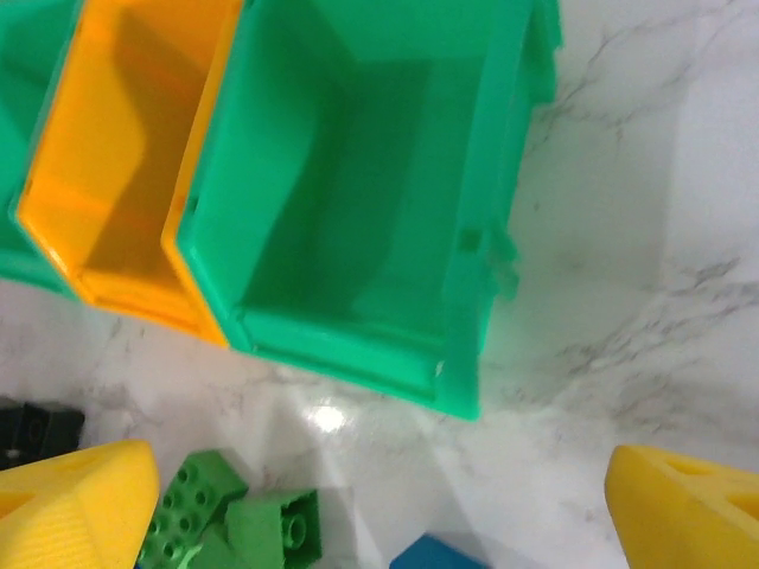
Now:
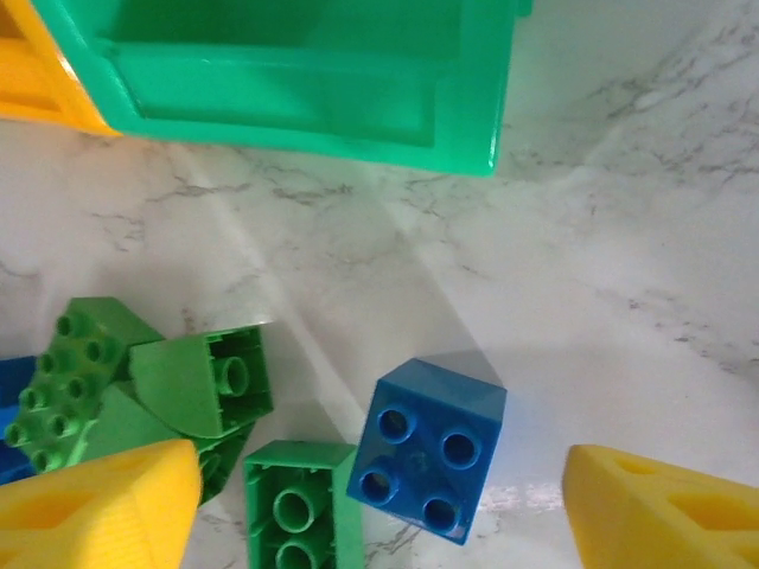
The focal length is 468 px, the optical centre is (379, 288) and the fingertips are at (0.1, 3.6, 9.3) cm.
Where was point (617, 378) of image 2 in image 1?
out of view
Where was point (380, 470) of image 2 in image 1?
out of view
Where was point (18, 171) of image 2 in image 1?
[161, 345]
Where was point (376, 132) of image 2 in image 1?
[399, 384]
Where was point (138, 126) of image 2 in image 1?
[250, 352]
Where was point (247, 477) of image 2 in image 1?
out of view
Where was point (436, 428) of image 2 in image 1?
out of view
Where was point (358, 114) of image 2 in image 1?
[388, 373]
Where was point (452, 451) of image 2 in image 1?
out of view
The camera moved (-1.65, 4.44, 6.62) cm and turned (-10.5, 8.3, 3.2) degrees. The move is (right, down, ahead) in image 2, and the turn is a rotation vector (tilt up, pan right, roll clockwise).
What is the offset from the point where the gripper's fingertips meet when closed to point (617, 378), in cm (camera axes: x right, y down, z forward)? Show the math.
Match in image 1: out of view, so can't triangulate
Estimated depth ≈ 13.4 cm
Right of the camera = (x − centre x) × depth / focal length = (617 − 379) × 13.4 / 468 = 6.8 cm
Down from the camera = (y − centre y) × depth / focal length = (378 − 288) × 13.4 / 468 = 2.6 cm
Offset = (right, down, depth) − fingertips = (6.8, 2.6, 13.4) − (0.1, 3.6, 9.3) = (6.7, -1.0, 4.1) cm
Between the fingers? no
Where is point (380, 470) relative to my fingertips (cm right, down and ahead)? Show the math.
Match in image 1: out of view, so can't triangulate
Estimated depth ≈ 11.0 cm
Right of the camera = (x − centre x) × depth / focal length = (380 − 379) × 11.0 / 468 = 0.0 cm
Down from the camera = (y − centre y) × depth / focal length = (470 − 288) × 11.0 / 468 = 4.3 cm
Offset = (right, down, depth) − fingertips = (0.0, 4.3, 11.0) − (0.1, 3.6, 9.3) = (-0.1, 0.7, 1.7) cm
Between the fingers? maybe
